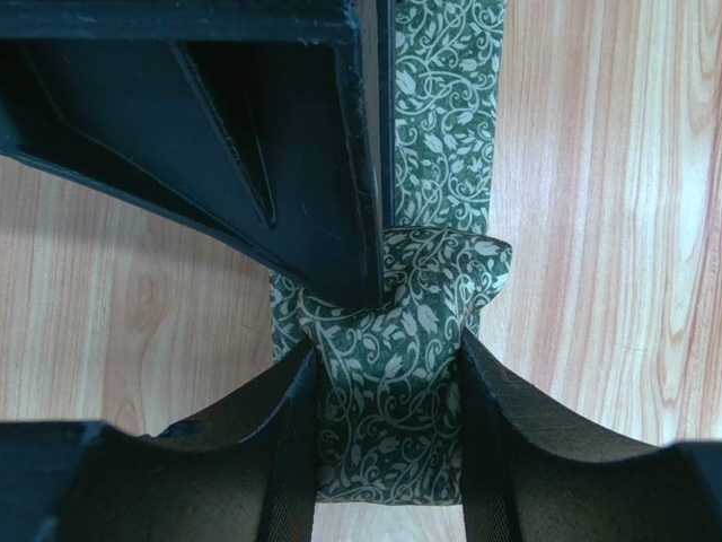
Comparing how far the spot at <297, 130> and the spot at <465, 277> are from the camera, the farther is the spot at <465, 277>.
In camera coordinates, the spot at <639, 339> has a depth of 16.9 centimetres.
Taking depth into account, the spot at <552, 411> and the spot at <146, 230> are 13.5 centimetres apart.
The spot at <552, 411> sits 8.2 centimetres from the camera.
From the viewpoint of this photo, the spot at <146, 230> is 16.2 centimetres away.
